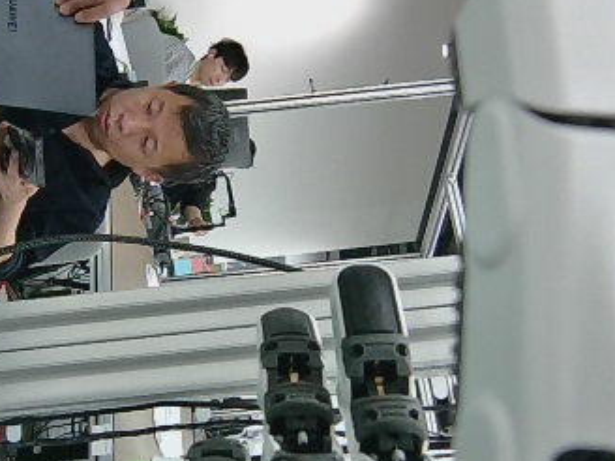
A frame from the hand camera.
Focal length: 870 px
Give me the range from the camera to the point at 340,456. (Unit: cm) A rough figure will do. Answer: about 22 centimetres
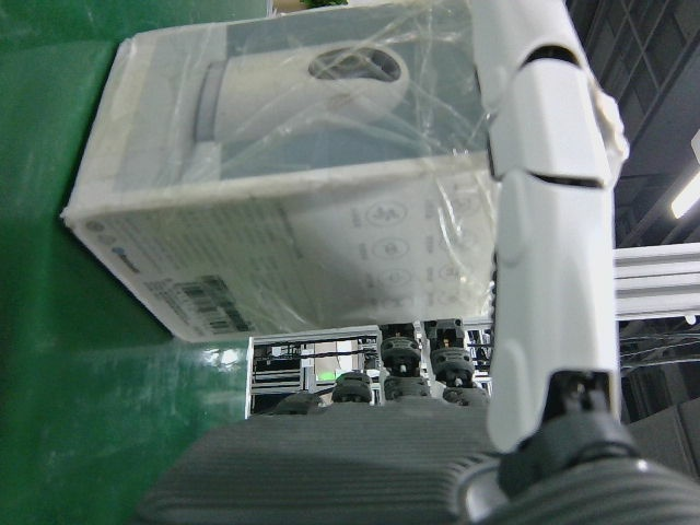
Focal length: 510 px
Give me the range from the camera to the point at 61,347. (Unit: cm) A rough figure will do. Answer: about 13 centimetres
